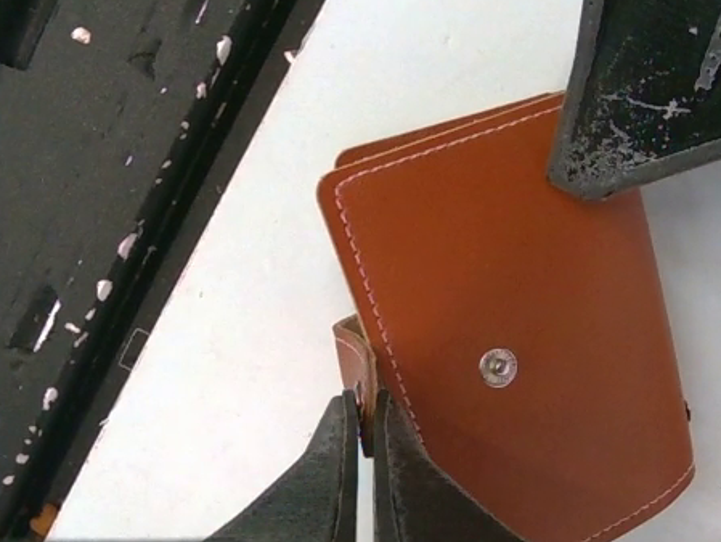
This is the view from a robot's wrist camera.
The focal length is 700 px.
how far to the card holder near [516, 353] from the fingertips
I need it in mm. 36
